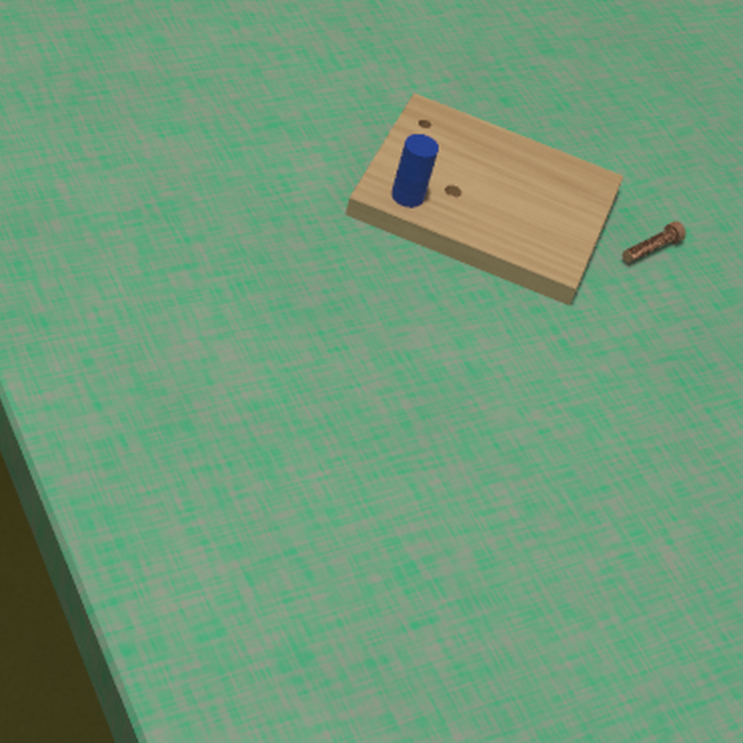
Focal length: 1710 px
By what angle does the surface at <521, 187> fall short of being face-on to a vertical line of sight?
0 degrees
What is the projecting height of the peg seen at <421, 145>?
29 millimetres
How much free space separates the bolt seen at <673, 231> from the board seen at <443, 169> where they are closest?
12 millimetres
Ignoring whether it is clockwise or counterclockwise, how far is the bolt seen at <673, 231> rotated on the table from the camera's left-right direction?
40 degrees
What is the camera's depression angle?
47 degrees
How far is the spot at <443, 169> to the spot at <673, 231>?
108 millimetres
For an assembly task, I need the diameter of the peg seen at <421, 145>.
15 millimetres
